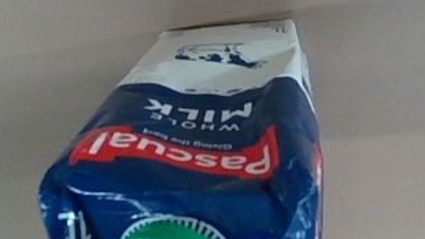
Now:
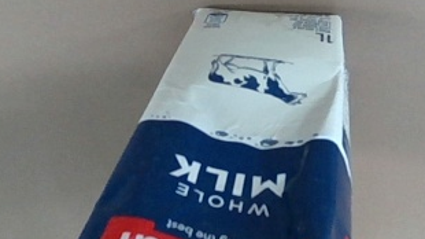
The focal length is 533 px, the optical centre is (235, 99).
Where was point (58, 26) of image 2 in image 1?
[38, 43]
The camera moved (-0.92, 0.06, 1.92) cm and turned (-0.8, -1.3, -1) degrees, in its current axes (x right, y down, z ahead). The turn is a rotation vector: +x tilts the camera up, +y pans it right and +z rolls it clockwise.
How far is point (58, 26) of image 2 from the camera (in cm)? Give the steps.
Same point in image 1: (38, 43)
Lens distortion: small
With the camera's turn undone = (38, 43) rotated by (0.8, 1.3, 1) degrees = (52, 33)
Disparity in y = 33 − 26 = 7 px, too small to triangulate
Depth ≈ 29.0 cm
